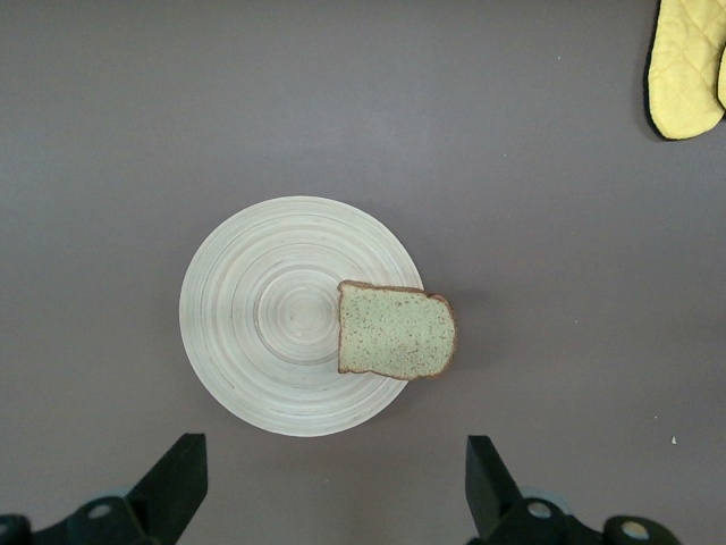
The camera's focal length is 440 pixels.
[INFO] the bread near column 397, row 329 physical width (mm): 137
[INFO] camera depth of the plate (mm): 547
